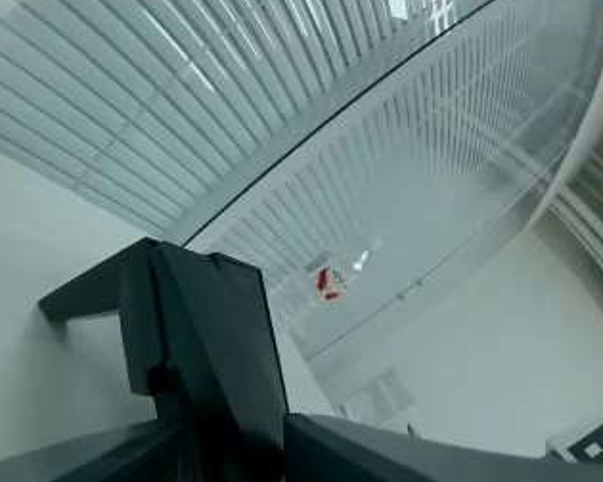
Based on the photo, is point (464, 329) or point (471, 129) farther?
point (464, 329)

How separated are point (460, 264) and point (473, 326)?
0.843 metres

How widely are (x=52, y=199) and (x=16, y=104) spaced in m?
0.100

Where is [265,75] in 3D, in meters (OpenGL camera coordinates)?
(-0.035, 0.195, -0.321)

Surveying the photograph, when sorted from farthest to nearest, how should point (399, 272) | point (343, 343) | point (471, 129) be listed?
point (343, 343), point (399, 272), point (471, 129)

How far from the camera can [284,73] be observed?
0.334m

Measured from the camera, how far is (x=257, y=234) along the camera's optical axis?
1.672 feet

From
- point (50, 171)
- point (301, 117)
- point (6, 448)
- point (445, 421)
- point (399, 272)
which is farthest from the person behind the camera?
point (445, 421)

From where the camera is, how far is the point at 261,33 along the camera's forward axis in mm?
283

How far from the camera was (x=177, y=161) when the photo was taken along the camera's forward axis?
32.7 cm

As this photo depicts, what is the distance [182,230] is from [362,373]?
2109 mm

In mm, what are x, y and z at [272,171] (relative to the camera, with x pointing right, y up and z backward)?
(-35, 90, -371)

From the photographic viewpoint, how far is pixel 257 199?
1.269 feet

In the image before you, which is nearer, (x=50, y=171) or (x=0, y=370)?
(x=0, y=370)

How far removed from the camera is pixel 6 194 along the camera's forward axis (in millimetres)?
145

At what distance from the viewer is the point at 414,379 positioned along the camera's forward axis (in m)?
2.051

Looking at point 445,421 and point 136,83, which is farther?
point 445,421

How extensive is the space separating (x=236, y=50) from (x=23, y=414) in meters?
0.354

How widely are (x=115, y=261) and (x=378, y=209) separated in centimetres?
63.0

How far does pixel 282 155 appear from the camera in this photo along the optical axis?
0.373 m

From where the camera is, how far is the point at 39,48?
6.24 inches

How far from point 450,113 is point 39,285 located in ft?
2.305

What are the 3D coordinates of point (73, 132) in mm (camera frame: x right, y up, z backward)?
(-217, 117, -225)
